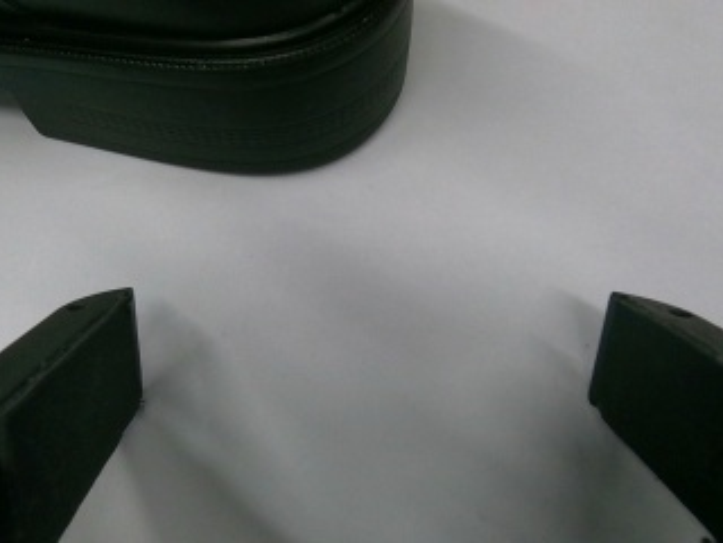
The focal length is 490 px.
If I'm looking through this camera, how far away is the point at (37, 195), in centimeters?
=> 14.8cm
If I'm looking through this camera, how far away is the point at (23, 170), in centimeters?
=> 15.2cm
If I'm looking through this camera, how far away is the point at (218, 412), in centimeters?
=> 12.6cm
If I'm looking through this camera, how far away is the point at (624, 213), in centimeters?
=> 16.0cm
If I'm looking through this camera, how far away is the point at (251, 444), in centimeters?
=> 12.4cm
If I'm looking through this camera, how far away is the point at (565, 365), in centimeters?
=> 13.3cm
